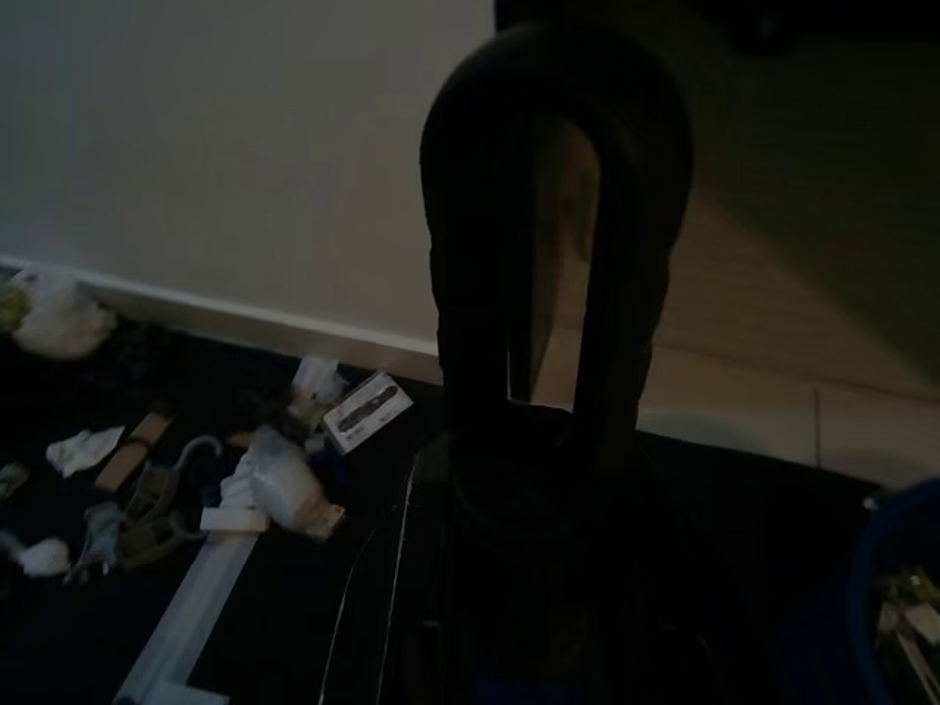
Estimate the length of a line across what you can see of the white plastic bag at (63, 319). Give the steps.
True span ≈ 12.8 cm
Edge pixels: (63, 275), (63, 359)
Apparent span = 359 - 275 = 84 px
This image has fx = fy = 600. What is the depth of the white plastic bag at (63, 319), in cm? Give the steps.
Depth = focal length * true span / apparent span = 600 * 12.8 / 84 = 91.4 cm
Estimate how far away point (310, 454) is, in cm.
80.0
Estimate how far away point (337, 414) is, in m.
0.840
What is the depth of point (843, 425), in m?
0.811
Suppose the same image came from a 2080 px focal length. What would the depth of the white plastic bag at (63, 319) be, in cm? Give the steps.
Depth = focal length * true span / apparent span = 2080 * 12.8 / 84 = 317.0 cm
